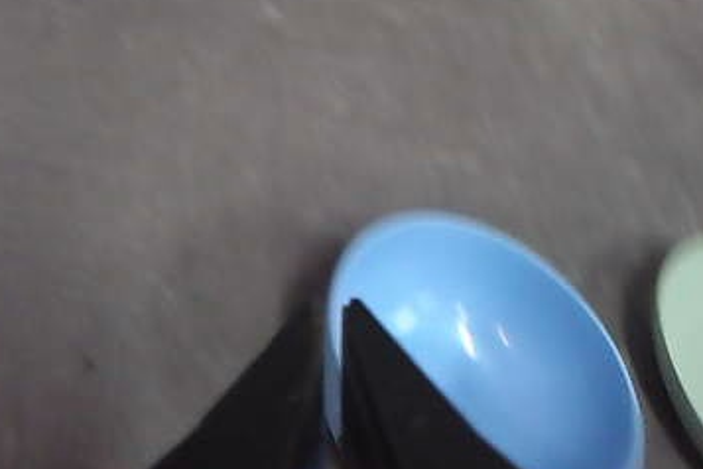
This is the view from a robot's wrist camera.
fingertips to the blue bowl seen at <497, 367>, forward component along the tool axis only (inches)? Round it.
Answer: 9
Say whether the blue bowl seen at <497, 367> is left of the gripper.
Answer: No
